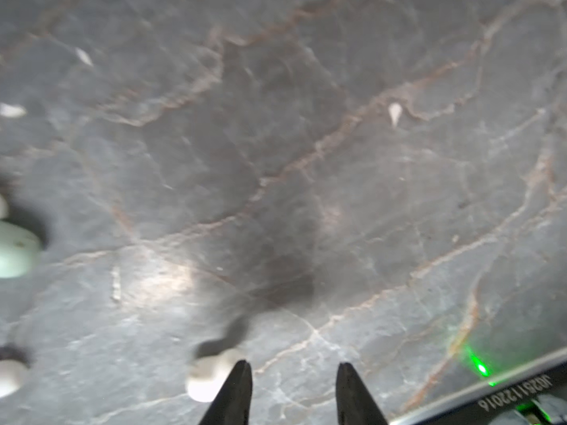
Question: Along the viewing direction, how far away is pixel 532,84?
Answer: 10.0 centimeters

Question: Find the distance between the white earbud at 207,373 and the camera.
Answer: 12.1 centimeters

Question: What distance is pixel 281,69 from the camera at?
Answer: 8.9 centimeters

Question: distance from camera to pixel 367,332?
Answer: 12.6 centimeters

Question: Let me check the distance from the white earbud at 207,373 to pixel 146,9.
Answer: 13.0 centimeters

